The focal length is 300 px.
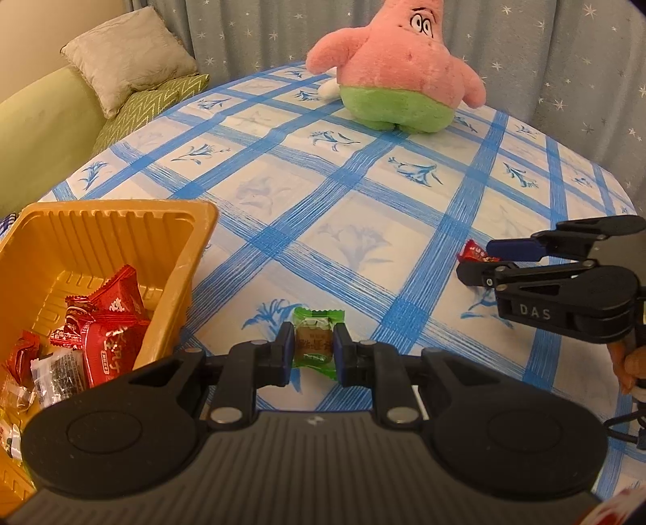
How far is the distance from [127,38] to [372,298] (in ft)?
4.010

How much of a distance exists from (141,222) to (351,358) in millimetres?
157

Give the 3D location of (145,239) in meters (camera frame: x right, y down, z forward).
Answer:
(-0.116, -0.011, 0.181)

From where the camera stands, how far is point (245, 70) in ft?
2.841

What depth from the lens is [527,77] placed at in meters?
0.395

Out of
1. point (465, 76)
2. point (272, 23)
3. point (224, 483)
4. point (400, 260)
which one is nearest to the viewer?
point (224, 483)

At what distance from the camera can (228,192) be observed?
28.4 cm

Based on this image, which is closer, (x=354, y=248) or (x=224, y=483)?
(x=224, y=483)

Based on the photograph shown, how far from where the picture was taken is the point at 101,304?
16.5 centimetres

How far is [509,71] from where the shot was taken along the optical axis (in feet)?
1.358

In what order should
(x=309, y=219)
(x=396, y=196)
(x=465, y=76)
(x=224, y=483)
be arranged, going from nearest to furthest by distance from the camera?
(x=224, y=483) < (x=309, y=219) < (x=396, y=196) < (x=465, y=76)

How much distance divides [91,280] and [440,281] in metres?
0.291

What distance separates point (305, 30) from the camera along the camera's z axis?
25.71 inches

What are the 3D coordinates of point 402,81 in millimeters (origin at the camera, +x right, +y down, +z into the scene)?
(98, -195, 287)

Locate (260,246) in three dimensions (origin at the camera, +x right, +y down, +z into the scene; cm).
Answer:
(-4.4, -0.7, 23.8)

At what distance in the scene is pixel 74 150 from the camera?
813mm

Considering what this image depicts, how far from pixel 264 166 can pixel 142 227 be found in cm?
16.7

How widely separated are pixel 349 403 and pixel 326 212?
162 mm

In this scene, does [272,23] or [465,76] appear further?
[272,23]

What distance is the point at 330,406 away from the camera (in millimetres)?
158

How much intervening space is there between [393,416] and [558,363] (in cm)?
20.5

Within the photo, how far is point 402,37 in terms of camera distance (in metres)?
0.268

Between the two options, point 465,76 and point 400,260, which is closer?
point 400,260
